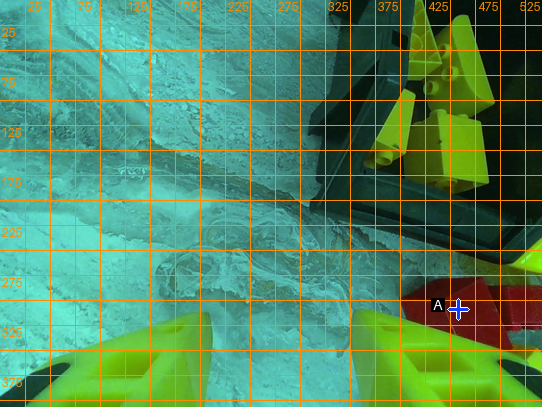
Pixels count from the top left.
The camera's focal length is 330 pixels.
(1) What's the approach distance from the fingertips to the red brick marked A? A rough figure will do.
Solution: about 6 cm
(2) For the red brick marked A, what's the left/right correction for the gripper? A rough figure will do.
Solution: right: 9 cm
